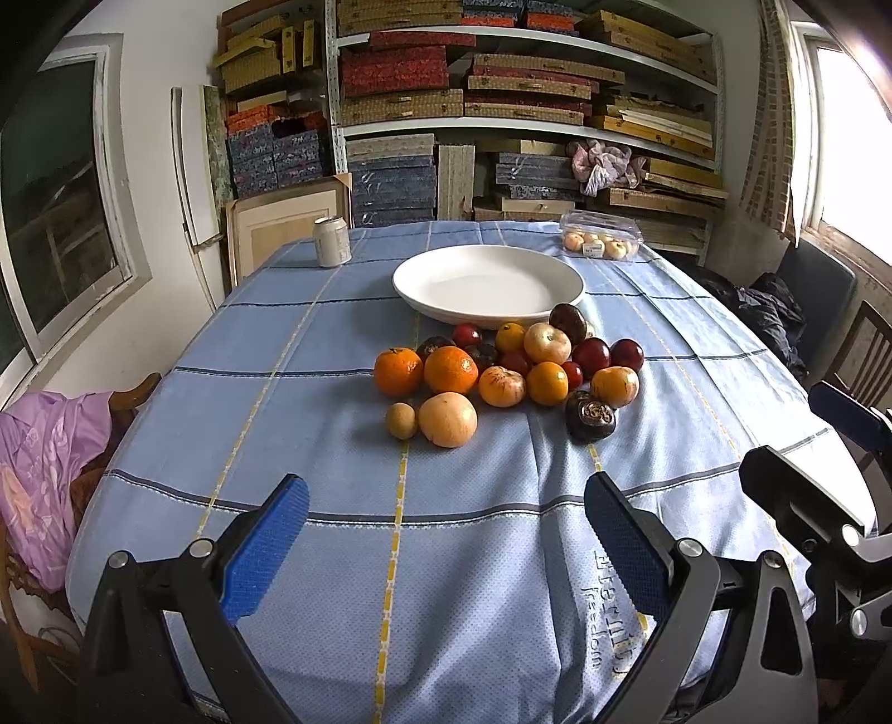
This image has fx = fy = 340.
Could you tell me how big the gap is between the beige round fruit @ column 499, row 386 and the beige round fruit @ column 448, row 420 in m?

0.02m

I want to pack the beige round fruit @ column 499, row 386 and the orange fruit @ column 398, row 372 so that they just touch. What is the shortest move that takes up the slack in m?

0.05m

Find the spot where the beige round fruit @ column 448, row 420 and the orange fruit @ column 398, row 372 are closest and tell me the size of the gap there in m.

0.03m

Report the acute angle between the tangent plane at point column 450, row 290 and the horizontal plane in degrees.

1 deg

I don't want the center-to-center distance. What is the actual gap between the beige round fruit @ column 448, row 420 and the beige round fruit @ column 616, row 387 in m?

0.11m

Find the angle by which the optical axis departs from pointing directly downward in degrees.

53 deg

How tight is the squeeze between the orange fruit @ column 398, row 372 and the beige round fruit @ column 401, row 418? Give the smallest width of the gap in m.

0.03m

